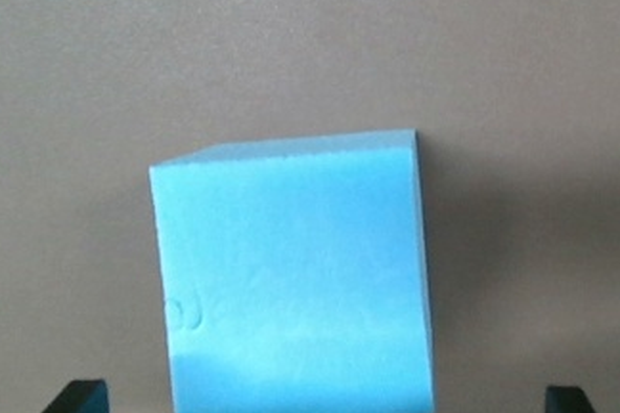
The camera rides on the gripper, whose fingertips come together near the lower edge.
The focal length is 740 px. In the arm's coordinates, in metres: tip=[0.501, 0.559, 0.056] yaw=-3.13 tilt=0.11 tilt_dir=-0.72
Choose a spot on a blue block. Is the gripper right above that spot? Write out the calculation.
Blue block: at (295, 280)
Spot straight below the gripper: (333, 400)
Gap right in the image ≈ -0.007 m
Gap up in the image ≈ 0.027 m
Image right, in the arm's axes = (cos(yaw), sin(yaw)) = (cos(-3.13), sin(-3.13)) = (-1.000, -0.012)
Image up, in the arm's axes = (-sin(yaw), cos(yaw)) = (0.012, -1.000)
Move = gap right * image right + gap up * image up = -0.007 * (-1.000, -0.012) + 0.027 * (0.012, -1.000) = (0.007, -0.027) m
New position = tip + move = (0.501, 0.559) + (0.007, -0.027) = (0.508, 0.532) m
Distance to move = sqrt(0.007^2 + (-0.027)^2) = 0.028 m
Lined up (within 0.02 m)? 0.028 >= 0.02, so no
